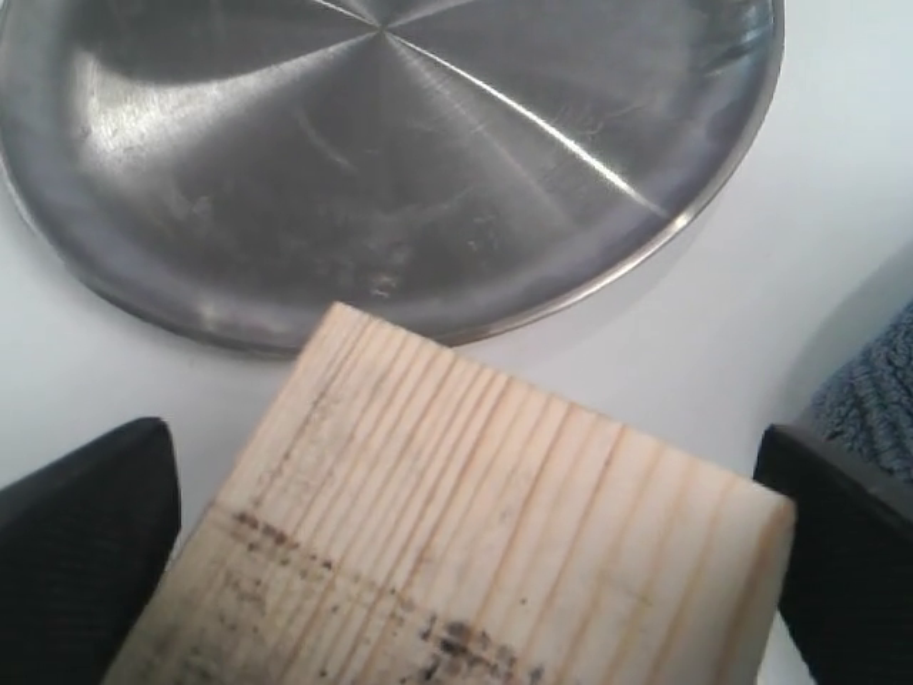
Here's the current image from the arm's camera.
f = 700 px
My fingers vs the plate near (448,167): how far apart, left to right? left 2 mm
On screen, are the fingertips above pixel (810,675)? yes
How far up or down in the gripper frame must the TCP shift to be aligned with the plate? up 39 mm
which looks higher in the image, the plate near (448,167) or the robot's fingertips the plate near (448,167)
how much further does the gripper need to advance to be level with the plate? around 129 mm
